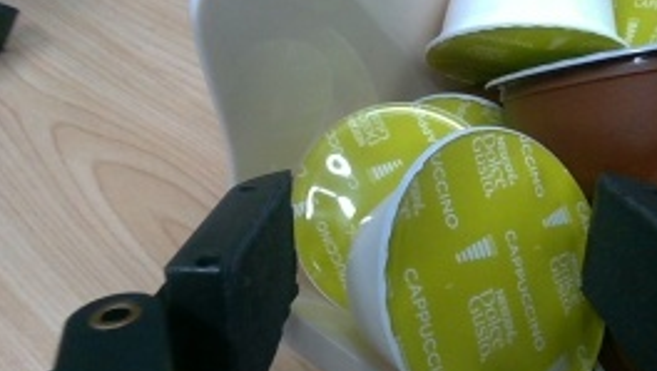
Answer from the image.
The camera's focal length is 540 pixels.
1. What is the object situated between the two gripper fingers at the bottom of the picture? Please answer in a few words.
A Dolce Gusto cappuccino capsule
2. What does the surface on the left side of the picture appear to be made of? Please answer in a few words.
Wood or wood-effect laminate
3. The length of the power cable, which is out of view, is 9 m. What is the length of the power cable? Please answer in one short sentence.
The power cable is 9 m long.
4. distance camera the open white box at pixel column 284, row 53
approx. 0.109 m
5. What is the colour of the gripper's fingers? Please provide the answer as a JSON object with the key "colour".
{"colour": "black"}
